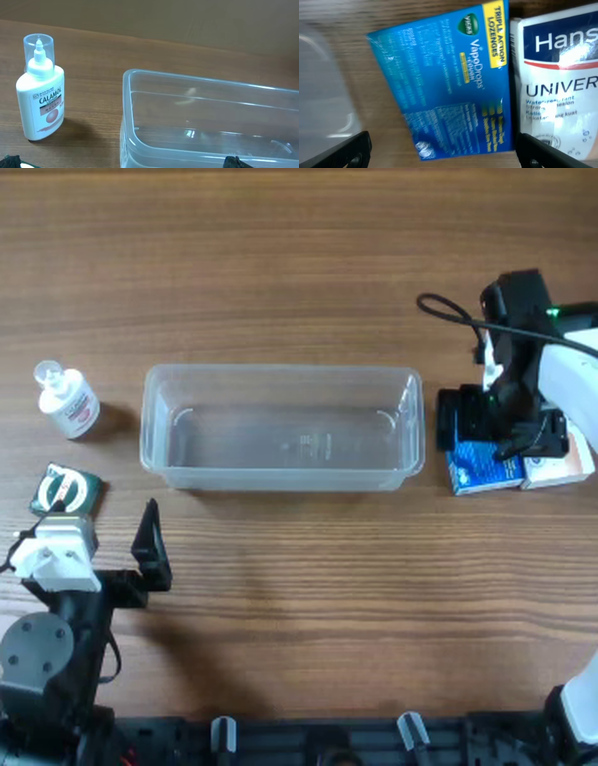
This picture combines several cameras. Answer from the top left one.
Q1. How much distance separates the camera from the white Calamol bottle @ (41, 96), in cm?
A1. Roughly 23.6 centimetres

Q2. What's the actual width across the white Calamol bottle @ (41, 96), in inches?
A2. Roughly 2.1 inches

